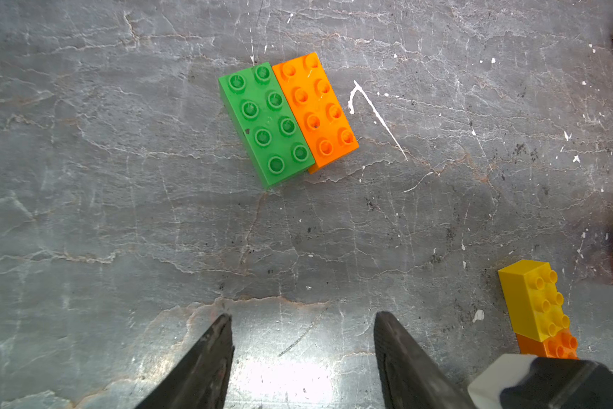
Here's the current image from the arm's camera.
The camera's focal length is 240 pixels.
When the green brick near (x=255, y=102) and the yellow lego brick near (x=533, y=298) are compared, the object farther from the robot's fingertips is the yellow lego brick.
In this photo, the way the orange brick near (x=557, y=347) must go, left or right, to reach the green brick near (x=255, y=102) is left.
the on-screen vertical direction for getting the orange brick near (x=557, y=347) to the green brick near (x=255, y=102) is up
